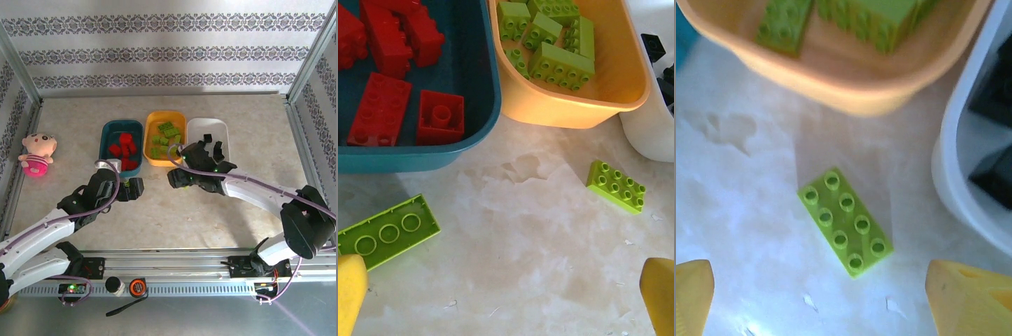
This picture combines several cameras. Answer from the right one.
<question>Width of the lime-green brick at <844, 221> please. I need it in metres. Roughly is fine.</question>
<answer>About 0.03 m.</answer>
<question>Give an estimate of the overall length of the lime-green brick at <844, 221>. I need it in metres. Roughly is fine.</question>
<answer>About 0.06 m.</answer>
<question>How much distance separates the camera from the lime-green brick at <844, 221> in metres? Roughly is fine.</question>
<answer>About 0.17 m.</answer>
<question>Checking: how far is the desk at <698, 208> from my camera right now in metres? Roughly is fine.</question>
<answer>About 0.19 m.</answer>
